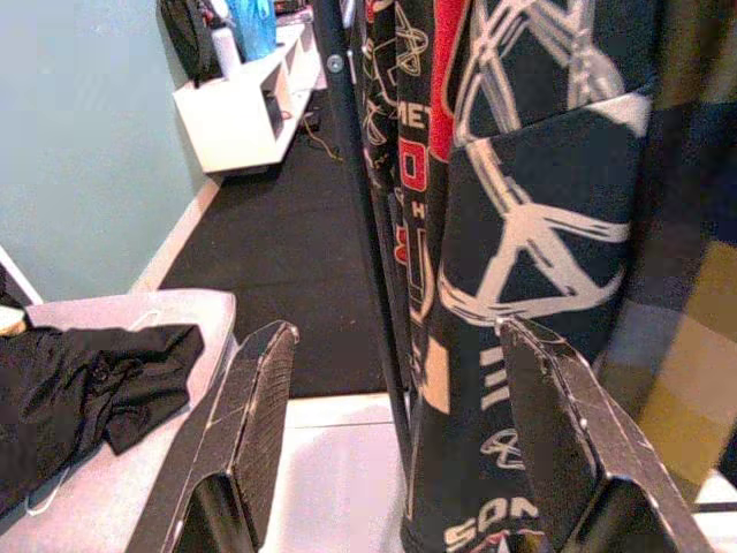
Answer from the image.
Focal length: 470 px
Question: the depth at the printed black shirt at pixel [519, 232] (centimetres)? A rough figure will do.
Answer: 14 cm

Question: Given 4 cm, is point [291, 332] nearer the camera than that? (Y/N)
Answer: N

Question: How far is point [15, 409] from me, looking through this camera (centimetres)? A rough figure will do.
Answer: 63 cm

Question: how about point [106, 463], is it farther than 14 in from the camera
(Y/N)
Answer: Y

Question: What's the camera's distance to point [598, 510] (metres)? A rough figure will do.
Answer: 0.07 m

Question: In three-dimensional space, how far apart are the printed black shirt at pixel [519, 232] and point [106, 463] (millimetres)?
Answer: 724 mm

